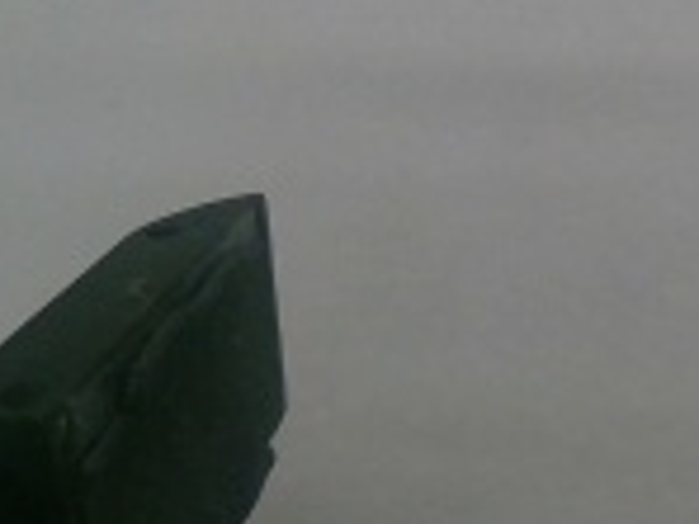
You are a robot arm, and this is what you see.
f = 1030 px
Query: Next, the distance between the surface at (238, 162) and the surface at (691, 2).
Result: The Euclidean distance from the surface at (238, 162) to the surface at (691, 2) measures 8.0 cm.
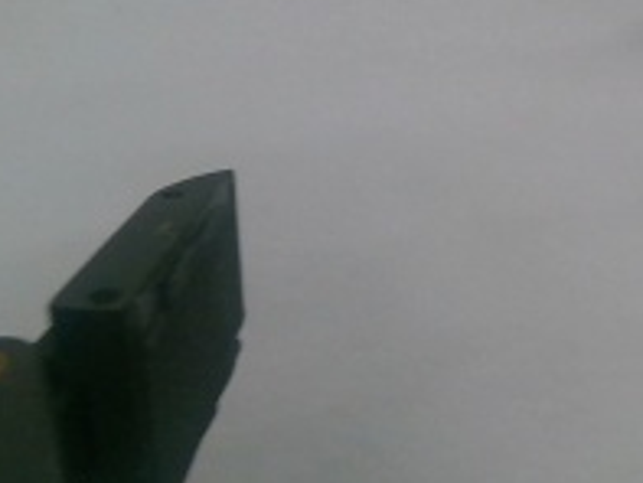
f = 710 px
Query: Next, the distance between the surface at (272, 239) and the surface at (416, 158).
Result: The Euclidean distance from the surface at (272, 239) to the surface at (416, 158) measures 4.5 cm.
